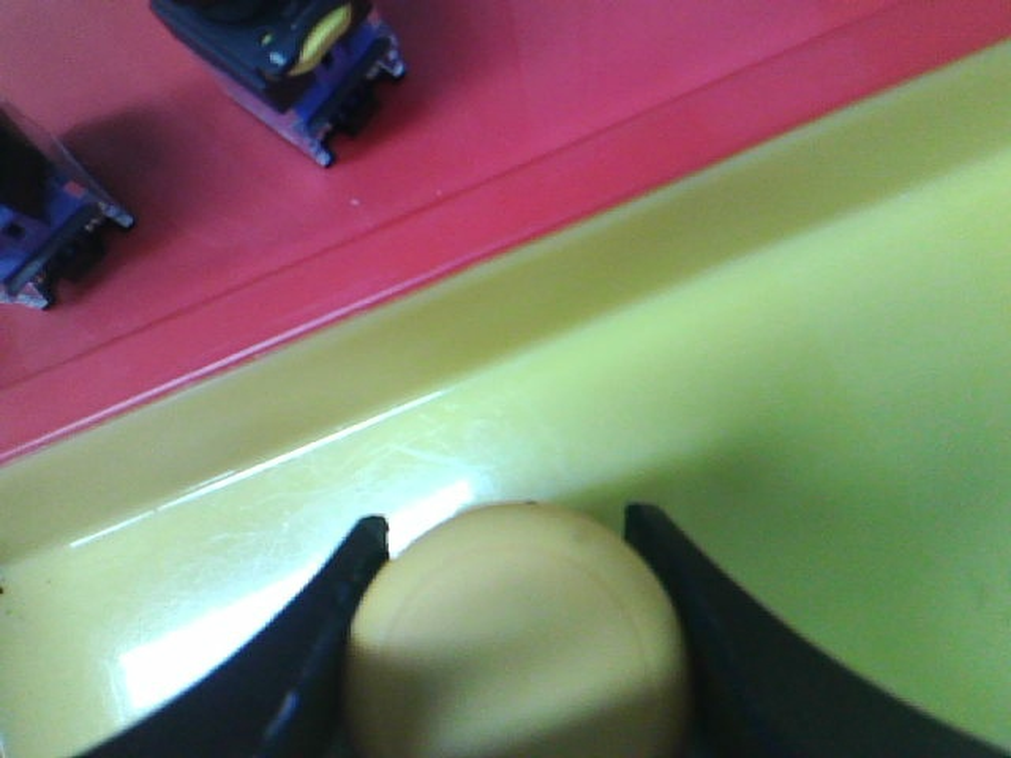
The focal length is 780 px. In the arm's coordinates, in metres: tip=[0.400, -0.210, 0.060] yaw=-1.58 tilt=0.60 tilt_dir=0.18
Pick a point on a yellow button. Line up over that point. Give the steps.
Yellow button: pixel (518, 640)
Where the gripper would land: (520, 574)
Error right in the picture ≈ 0.004 m
Error up in the picture ≈ -0.005 m
Picture right, in the arm's axes = (cos(yaw), sin(yaw)) = (cos(-1.58), sin(-1.58)) = (-0.009, -1.000)
Picture up, in the arm's axes = (-sin(yaw), cos(yaw)) = (1.000, -0.009)
Move = error right × picture right + error up × picture up = 0.004 × (-0.009, -1.000) + (-0.005) × (1.000, -0.009) = (-0.005, -0.004) m
New position = tip + move = (0.400, -0.210) + (-0.005, -0.004) = (0.395, -0.214) m
Distance to move = √((-0.005)² + (-0.004)²) = 0.006 m
Lined up before the move (within 0.02 m)? 0.006 < 0.02, so yes
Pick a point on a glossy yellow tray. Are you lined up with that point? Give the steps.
Glossy yellow tray: pixel (773, 379)
Where the gripper would land: (520, 574)
Error right in the picture ≈ 0.048 m
Error up in the picture ≈ 0.036 m
Picture right, in the arm's axes = (cos(yaw), sin(yaw)) = (cos(-1.58), sin(-1.58)) = (-0.009, -1.000)
Picture up, in the arm's axes = (-sin(yaw), cos(yaw)) = (1.000, -0.009)
Move = error right × picture right + error up × picture up = 0.048 × (-0.009, -1.000) + 0.036 × (1.000, -0.009) = (0.036, -0.048) m
New position = tip + move = (0.400, -0.210) + (0.036, -0.048) = (0.436, -0.258) m
Distance to move = √(0.036² + (-0.048)²) = 0.060 m
Lined up (within 0.02 m)? 0.060 ≥ 0.02, so no
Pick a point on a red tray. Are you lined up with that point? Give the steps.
Red tray: pixel (522, 111)
Where the gripper would land: (520, 574)
Error right in the picture ≈ -0.002 m
Error up in the picture ≈ 0.100 m
Picture right, in the arm's axes = (cos(yaw), sin(yaw)) = (cos(-1.58), sin(-1.58)) = (-0.009, -1.000)
Picture up, in the arm's axes = (-sin(yaw), cos(yaw)) = (1.000, -0.009)
Move = error right × picture right + error up × picture up = -0.002 × (-0.009, -1.000) + 0.100 × (1.000, -0.009) = (0.100, 0.001) m
New position = tip + move = (0.400, -0.210) + (0.100, 0.001) = (0.500, -0.209) m
Distance to move = √(0.100² + 0.001²) = 0.100 m
Lined up (within 0.02 m)? 0.100 ≥ 0.02, so no
